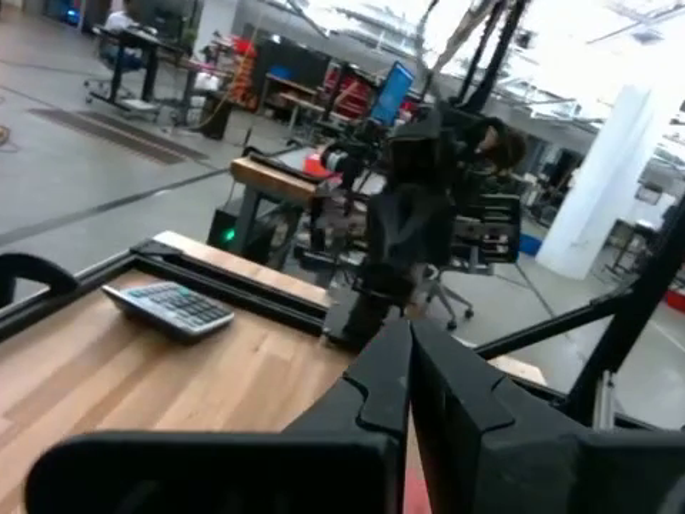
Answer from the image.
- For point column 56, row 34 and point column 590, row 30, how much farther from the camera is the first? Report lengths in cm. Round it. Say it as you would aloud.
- One hundred forty-six centimetres.
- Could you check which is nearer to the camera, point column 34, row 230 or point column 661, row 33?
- Point column 34, row 230.
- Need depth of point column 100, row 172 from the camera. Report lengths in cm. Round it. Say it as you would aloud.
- Three hundred eighty centimetres.
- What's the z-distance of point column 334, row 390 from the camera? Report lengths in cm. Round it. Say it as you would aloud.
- Seven centimetres.
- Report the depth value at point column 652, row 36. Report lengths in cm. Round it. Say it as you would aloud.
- Four hundred forty-four centimetres.
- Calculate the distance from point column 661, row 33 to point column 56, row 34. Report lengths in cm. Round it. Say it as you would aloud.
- Seven hundred two centimetres.
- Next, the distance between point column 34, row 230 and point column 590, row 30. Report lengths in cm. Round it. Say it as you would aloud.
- Five hundred sixteen centimetres.
